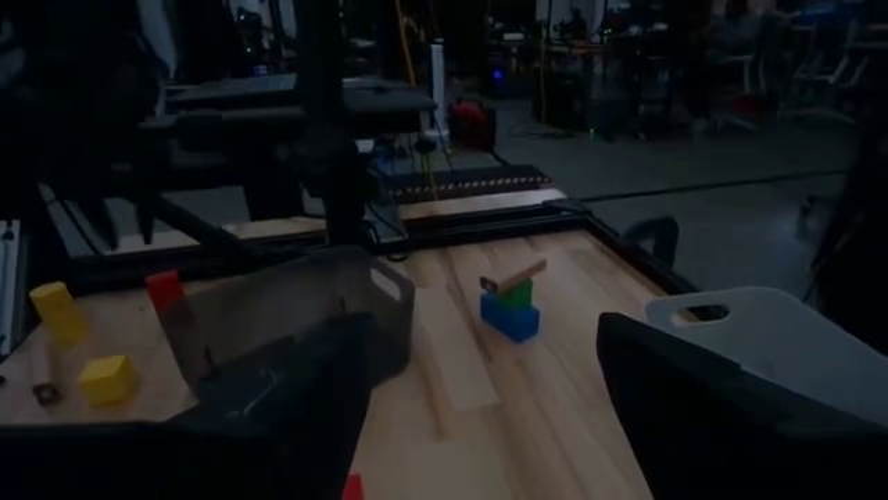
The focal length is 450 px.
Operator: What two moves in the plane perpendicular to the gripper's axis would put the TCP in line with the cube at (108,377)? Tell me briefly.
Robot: You'd move 12.1 inches left and 7.2 inches down.
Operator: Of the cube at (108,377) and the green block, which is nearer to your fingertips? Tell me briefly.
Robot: The green block is closer.
